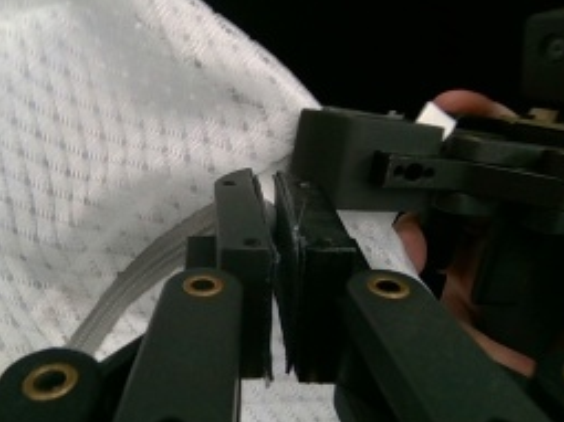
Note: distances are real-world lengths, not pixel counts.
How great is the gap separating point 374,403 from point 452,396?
0.061ft

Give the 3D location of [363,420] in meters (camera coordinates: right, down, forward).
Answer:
(0.012, 0.032, 0.075)

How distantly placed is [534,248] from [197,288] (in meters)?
0.127

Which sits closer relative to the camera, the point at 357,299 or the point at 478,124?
the point at 357,299

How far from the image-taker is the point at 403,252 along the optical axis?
155 mm

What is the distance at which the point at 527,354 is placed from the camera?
18.1cm

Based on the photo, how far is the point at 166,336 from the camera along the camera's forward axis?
2.42 inches

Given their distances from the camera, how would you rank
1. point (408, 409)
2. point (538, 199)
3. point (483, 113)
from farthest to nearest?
point (483, 113) → point (538, 199) → point (408, 409)

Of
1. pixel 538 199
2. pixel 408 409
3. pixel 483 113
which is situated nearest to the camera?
pixel 408 409

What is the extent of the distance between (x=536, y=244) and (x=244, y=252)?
0.119 meters

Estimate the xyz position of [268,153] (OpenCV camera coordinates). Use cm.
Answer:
(-0.5, -1.7, 14.5)

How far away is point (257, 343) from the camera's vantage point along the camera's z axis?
8.3cm

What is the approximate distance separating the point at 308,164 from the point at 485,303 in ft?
0.267

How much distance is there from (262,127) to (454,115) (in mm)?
83

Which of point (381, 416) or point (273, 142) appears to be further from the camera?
point (273, 142)

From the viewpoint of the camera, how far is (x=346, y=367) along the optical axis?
0.260 feet

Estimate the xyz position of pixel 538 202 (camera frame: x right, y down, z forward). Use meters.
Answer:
(0.068, -0.002, 0.139)

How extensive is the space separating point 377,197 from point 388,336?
7.2 centimetres

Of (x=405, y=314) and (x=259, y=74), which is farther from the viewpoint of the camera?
(x=259, y=74)

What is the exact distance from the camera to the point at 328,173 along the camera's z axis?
12.4cm

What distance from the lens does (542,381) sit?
61 mm

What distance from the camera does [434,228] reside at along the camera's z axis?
0.560 ft

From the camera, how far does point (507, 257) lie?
0.518 feet
